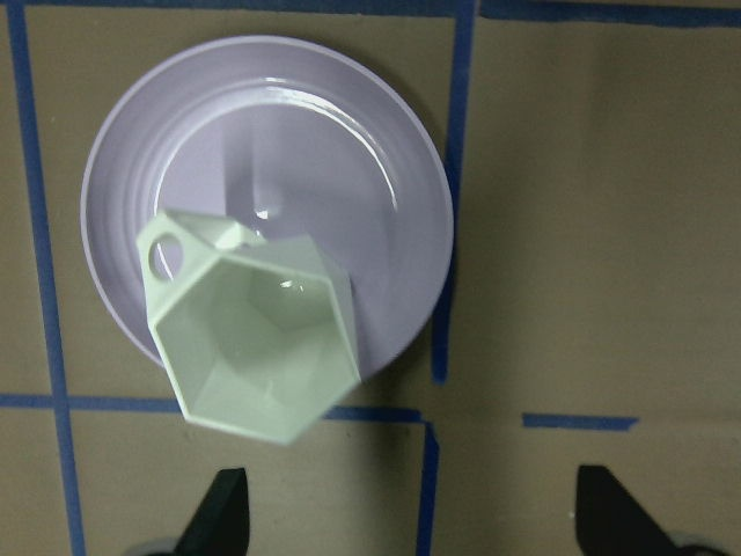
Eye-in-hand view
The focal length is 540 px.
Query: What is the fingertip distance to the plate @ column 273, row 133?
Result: 212 mm away.
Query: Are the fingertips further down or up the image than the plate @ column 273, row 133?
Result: In the image, the fingertips appear further down.
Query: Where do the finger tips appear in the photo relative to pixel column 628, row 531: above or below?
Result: In the photo, the finger tips are above pixel column 628, row 531.
